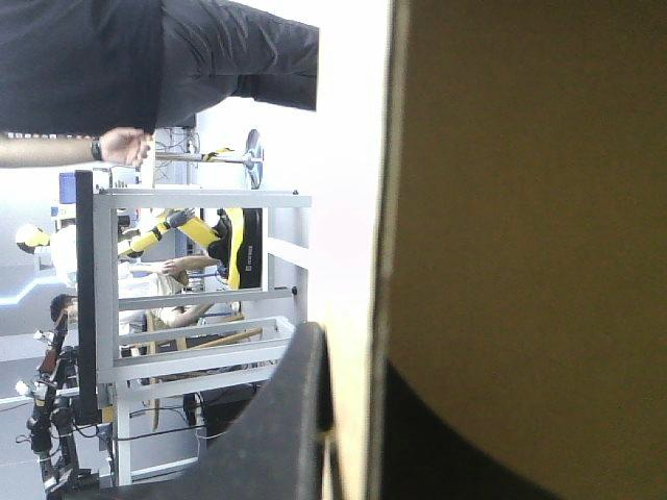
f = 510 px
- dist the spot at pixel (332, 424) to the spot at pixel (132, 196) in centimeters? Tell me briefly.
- About 126.4 cm apart.
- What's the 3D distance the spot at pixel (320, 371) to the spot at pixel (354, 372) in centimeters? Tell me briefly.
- Straight line: 0.8 cm.
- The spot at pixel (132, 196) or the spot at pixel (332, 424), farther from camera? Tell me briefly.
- Probably the spot at pixel (132, 196).
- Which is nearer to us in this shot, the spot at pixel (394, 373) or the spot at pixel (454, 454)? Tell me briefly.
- The spot at pixel (454, 454).
